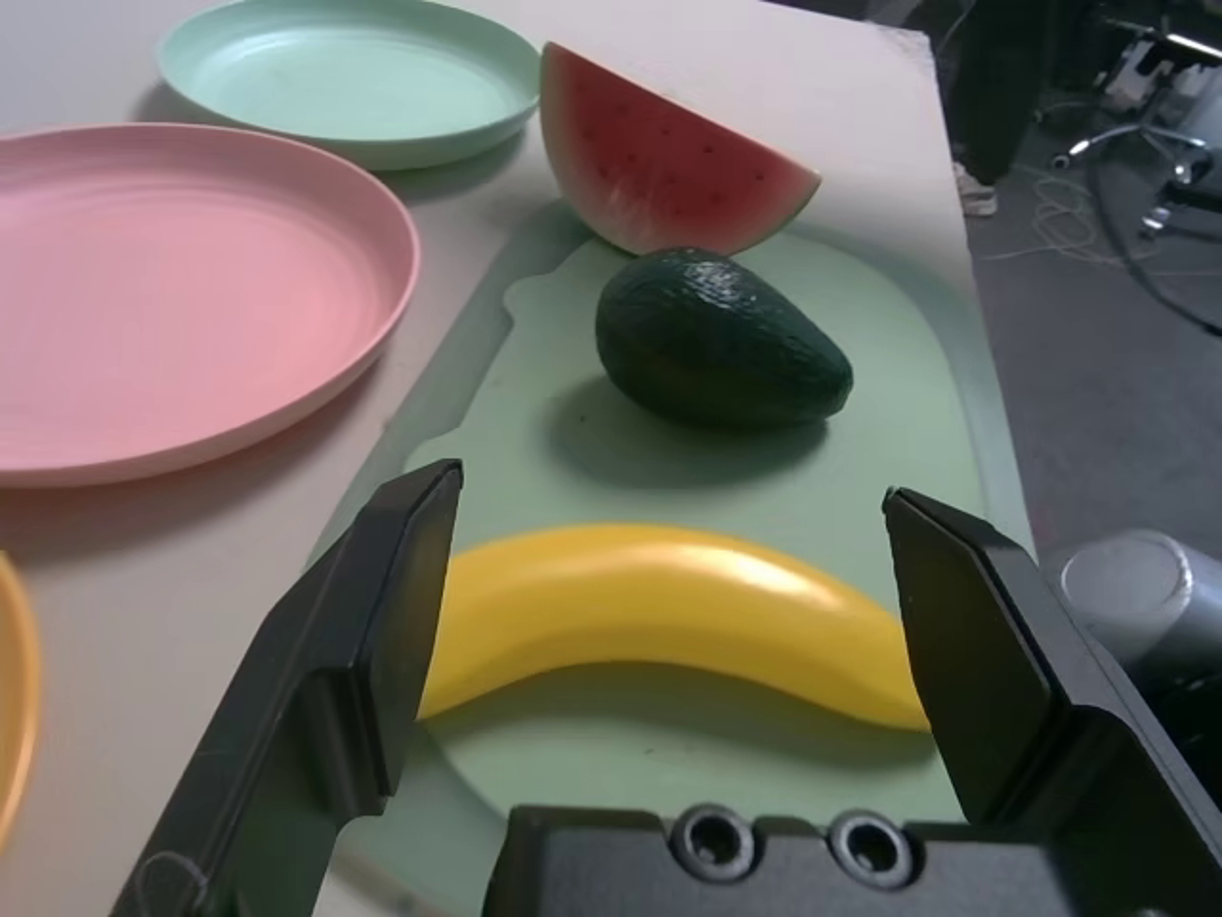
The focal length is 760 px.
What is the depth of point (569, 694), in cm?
19.7
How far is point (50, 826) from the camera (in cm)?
16.5
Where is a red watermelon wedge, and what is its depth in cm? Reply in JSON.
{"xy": [652, 172], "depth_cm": 31.6}
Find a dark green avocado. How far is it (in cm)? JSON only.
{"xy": [701, 342], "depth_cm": 23.5}
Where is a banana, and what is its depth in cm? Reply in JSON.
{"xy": [545, 600], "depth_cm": 18.3}
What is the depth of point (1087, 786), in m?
0.08
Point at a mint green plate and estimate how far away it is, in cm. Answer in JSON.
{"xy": [388, 85], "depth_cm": 42.6}
